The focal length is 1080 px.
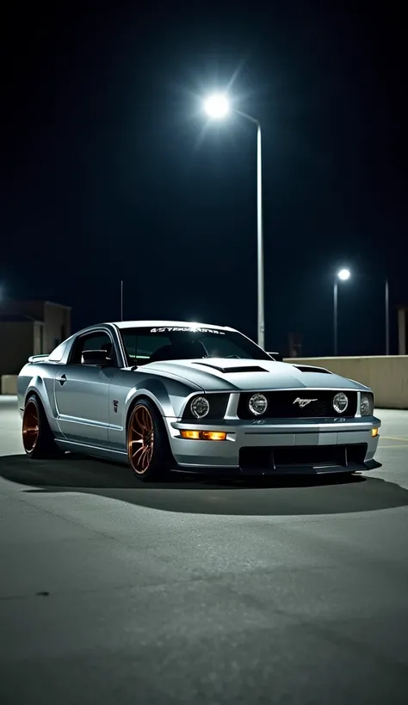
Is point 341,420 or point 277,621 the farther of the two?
point 341,420

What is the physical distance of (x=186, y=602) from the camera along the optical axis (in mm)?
4977

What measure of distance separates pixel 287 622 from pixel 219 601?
0.49 meters

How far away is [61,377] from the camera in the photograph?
36.5 feet

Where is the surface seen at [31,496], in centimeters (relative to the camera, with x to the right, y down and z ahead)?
(-140, 117, 874)

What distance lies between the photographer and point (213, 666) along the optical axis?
13.0 ft

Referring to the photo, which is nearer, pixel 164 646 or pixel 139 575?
pixel 164 646

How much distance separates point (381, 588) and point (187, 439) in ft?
12.0

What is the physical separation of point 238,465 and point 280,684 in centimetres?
489

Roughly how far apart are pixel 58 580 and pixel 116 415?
438 cm

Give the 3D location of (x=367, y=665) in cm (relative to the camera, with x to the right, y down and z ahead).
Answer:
(60, 116, 400)

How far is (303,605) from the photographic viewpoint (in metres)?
4.91

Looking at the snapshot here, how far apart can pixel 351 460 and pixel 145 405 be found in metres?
1.81

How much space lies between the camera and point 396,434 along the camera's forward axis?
15.7 meters

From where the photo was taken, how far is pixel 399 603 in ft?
16.3

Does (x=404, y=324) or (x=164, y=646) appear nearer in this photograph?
(x=164, y=646)

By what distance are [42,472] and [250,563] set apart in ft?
16.1

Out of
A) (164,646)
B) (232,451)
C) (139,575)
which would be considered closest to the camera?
(164,646)

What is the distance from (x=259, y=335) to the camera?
24.5m

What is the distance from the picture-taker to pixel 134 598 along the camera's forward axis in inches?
199

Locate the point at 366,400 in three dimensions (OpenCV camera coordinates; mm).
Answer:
(1414, 416, 9414)

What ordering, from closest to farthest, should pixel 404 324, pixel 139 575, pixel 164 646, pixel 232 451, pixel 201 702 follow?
pixel 201 702 < pixel 164 646 < pixel 139 575 < pixel 232 451 < pixel 404 324

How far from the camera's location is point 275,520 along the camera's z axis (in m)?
7.40
